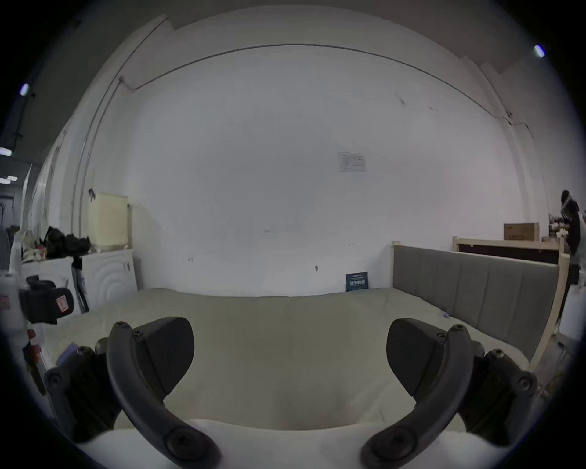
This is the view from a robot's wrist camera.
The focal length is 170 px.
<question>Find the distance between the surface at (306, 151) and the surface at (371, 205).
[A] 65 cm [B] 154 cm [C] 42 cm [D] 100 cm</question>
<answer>[A] 65 cm</answer>
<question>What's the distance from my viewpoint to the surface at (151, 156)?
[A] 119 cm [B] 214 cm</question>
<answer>[A] 119 cm</answer>
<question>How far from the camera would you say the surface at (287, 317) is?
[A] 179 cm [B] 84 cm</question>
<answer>[B] 84 cm</answer>
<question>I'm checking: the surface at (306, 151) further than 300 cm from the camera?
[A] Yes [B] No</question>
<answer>[B] No</answer>
